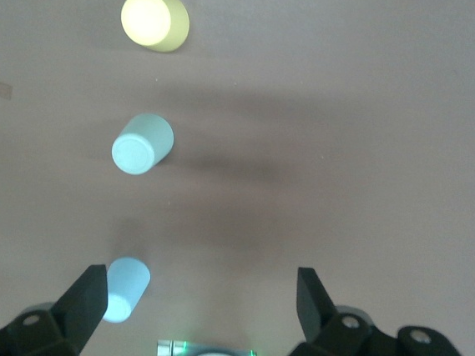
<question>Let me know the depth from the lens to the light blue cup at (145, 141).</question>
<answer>Approximately 408 mm.</answer>
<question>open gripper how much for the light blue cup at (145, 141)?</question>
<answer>Approximately 64 mm.</answer>
